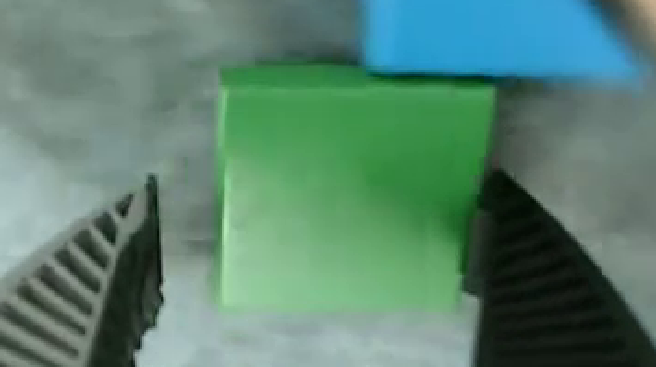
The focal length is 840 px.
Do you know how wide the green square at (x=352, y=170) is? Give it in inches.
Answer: about 1.4in
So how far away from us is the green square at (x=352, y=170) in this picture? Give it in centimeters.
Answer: about 11.1cm
